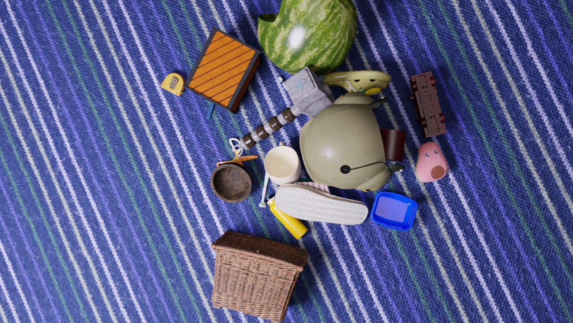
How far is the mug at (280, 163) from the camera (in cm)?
114.4
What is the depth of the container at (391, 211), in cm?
113.2
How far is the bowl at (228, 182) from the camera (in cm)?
117.4
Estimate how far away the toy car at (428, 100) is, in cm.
112.0
